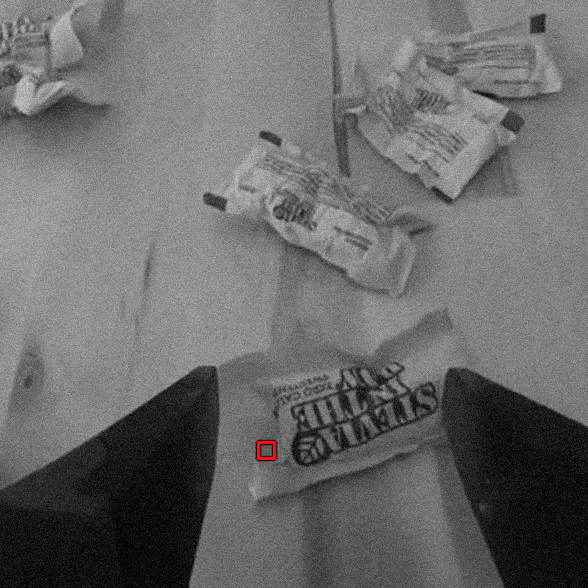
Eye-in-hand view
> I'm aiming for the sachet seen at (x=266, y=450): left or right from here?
left
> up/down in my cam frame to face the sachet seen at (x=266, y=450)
down
